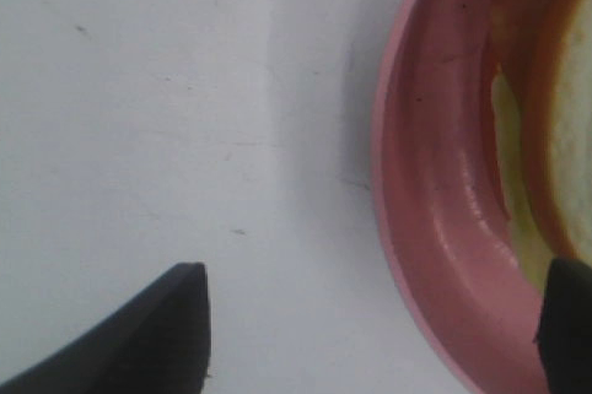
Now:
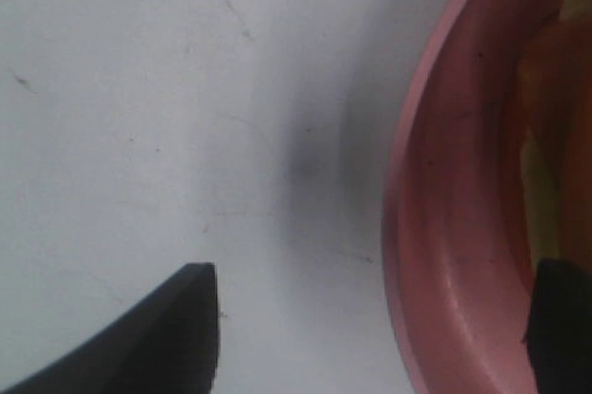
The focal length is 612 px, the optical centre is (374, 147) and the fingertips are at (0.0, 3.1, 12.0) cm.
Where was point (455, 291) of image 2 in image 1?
[438, 214]
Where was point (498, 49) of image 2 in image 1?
[479, 1]
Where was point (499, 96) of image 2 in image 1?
[482, 44]
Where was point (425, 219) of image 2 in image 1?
[414, 151]
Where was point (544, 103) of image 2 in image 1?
[508, 39]
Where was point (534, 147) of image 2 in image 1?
[503, 79]
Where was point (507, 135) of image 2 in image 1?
[485, 74]
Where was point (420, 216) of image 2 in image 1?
[409, 147]
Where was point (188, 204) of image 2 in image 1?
[213, 135]
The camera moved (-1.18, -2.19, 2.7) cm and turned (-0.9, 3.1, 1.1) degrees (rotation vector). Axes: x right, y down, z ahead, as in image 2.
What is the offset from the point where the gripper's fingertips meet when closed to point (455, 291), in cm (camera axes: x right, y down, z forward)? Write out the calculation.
Match in image 1: (438, 214)
Lens distortion: small
With the camera's turn undone = (438, 214) rotated by (0.9, -3.1, -1.1) degrees = (406, 203)
Parallax in y = 203 - 291 = -88 px
Pixels from centre = 203 - 147 = 56 px
Depth = (focal length × move down - pixels from centre × move ahead) / parallax = (612 × (-2.19) - 56 × 2.7) / (-88) = (-1340.28 - 151.2) / (-88) = -1491.48 / (-88) = 16.9 cm
Right of the camera = (x - centre x) × depth / focal length = (455 - 374) × 16.9 / 612 = 2.2 cm
Down from the camera = (y - centre y) × depth / focal length = (291 - 147) × 16.9 / 612 = 4.0 cm
From the fingertips = (right, down, depth) - fingertips = (2.2, 4.0, 16.9) - (0.0, 3.1, 12.0) = (2.2, 0.9, 4.9) cm
Between the fingers? no
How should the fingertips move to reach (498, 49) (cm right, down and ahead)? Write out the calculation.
Match in image 1: (479, 1)
Lens distortion: small
With the camera's turn undone = (479, 1) rotated by (0.9, -3.1, -1.1) degrees = (443, -10)
Parallax in y = -10 - 49 = -59 px
Pixels from centre = -10 - 147 = -157 px
Depth = (focal length × move down - pixels from centre × move ahead) / parallax = (612 × (-2.19) - (-157) × 2.7) / (-59) = (-1340.28 - (-423.9)) / (-59) = -916.38 / (-59) = 15.5 cm
Right of the camera = (x - centre x) × depth / focal length = (498 - 374) × 15.5 / 612 = 3.1 cm
Down from the camera = (y - centre y) × depth / focal length = (49 - 147) × 15.5 / 612 = -2.5 cm
From the fingertips = (right, down, depth) - fingertips = (3.1, -2.5, 15.5) - (0.0, 3.1, 12.0) = (3.1, -5.6, 3.5) cm
Between the fingers? no
